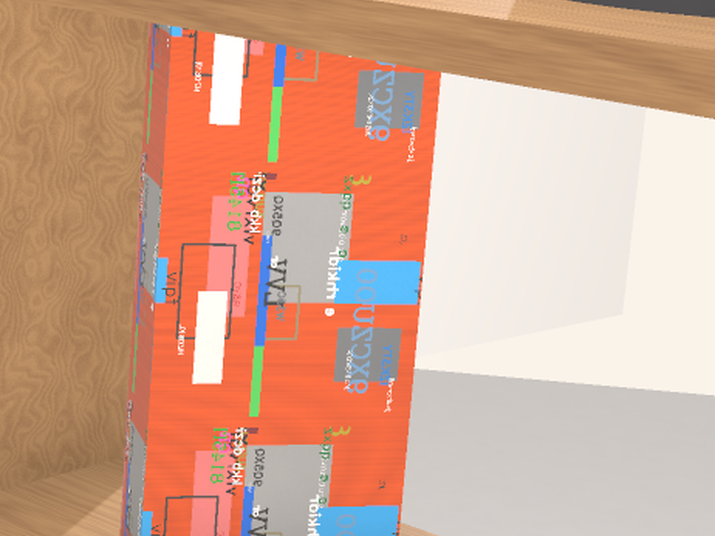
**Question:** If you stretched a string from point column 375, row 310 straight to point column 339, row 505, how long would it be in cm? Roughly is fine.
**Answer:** Roughly 7 centimeters.

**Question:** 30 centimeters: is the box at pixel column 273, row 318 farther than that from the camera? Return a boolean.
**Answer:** True

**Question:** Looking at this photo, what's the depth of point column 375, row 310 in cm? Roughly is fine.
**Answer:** Roughly 62 centimeters.

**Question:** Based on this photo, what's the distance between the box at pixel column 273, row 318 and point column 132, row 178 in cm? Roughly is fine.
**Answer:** Roughly 14 centimeters.

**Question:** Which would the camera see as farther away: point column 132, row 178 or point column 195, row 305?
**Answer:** Point column 132, row 178.

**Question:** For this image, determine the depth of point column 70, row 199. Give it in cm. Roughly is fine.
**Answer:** Roughly 70 centimeters.

